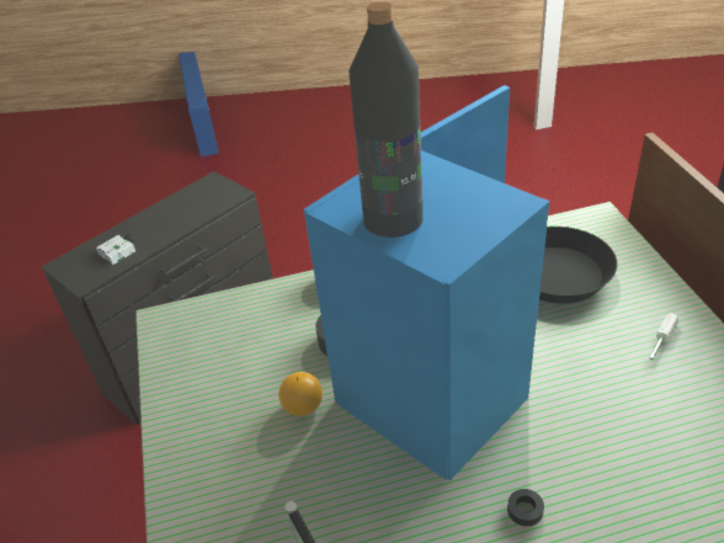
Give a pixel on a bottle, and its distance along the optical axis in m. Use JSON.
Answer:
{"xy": [387, 127], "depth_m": 0.938}

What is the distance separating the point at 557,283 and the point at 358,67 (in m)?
0.860

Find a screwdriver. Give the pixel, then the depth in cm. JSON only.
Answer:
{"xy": [665, 331], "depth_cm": 143.9}

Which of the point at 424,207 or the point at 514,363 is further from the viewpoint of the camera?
the point at 514,363

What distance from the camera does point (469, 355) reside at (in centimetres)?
109.9

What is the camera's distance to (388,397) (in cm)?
123.8

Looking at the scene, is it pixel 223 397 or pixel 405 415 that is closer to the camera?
pixel 405 415

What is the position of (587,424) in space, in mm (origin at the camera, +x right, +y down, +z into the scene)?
(408, 275, 1315)

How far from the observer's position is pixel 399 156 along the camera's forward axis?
3.177ft

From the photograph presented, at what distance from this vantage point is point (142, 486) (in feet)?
7.730

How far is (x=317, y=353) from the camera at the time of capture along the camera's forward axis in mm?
1505

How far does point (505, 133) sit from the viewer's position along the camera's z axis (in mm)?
1428

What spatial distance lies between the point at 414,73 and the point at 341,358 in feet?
1.809

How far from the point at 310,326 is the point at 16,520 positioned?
54.50 inches

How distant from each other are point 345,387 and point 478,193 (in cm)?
44.5

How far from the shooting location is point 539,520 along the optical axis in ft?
3.847

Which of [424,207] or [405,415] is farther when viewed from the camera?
[405,415]

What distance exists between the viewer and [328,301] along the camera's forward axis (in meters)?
1.210

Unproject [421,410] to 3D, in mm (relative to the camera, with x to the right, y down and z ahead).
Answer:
(96, 225, 1182)
